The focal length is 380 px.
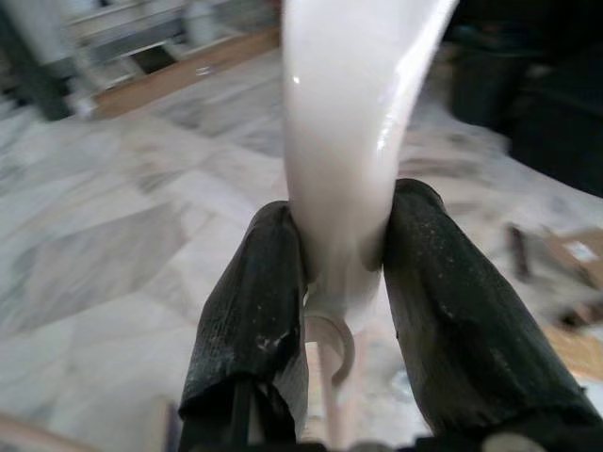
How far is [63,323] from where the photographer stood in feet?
2.904

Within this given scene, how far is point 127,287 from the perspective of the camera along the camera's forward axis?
3.059 feet

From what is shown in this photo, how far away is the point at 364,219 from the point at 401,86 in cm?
2.5

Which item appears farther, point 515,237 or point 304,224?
point 515,237

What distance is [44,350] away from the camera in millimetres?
854

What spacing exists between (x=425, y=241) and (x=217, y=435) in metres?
0.046

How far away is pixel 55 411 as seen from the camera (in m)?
0.800

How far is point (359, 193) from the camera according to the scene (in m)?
0.070

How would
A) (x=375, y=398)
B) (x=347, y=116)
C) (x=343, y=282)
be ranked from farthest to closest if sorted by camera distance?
(x=375, y=398) → (x=343, y=282) → (x=347, y=116)

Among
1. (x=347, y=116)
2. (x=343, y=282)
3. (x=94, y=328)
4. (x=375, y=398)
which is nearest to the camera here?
(x=347, y=116)

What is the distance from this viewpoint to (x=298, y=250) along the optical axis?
2.66 inches

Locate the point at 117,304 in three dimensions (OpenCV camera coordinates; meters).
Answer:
(-0.439, 0.197, 0.906)

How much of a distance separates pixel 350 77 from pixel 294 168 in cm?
1.9

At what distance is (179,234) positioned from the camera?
1041 millimetres

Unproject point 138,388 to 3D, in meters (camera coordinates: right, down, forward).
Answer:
(-0.344, 0.353, 0.805)

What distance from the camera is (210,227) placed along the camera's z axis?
1053mm

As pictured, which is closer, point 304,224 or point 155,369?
point 304,224

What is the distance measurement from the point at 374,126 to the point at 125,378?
0.916 meters

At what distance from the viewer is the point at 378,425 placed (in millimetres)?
692

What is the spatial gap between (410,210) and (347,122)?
0.069 ft

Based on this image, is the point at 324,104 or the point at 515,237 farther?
the point at 515,237

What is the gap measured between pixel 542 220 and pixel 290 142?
1107mm

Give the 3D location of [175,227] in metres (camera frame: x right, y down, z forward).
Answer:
(-0.351, 0.016, 1.062)
